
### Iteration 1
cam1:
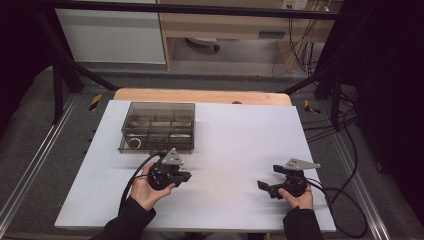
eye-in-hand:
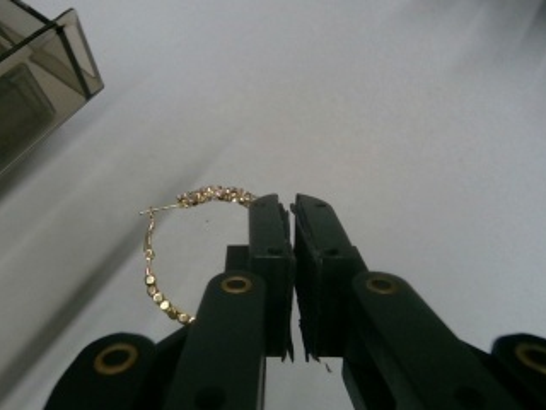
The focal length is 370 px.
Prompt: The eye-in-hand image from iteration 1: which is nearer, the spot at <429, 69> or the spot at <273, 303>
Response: The spot at <273, 303>.

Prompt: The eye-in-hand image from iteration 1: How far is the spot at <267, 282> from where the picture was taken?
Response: ~7.9 cm.


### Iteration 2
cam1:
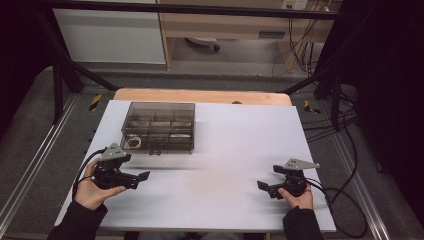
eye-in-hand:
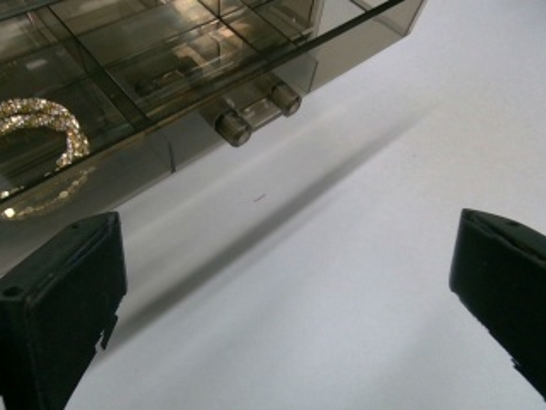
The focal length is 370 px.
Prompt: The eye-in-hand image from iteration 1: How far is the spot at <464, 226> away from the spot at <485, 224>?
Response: ~1.2 cm.

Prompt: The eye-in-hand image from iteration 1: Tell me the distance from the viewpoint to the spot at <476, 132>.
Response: ~22.2 cm.

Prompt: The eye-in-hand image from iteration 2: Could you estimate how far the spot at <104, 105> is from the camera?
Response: ~17.7 cm.

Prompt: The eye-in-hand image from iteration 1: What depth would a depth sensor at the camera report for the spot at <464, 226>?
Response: ~19.5 cm.

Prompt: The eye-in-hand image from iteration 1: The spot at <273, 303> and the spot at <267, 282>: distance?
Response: ~0.5 cm.

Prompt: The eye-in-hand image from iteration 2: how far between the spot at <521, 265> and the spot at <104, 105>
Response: ~17.7 cm.

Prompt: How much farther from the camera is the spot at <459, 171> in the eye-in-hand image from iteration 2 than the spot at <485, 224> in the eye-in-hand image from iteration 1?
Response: 5.0 cm.

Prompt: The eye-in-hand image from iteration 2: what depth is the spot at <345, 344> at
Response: ~18.0 cm.

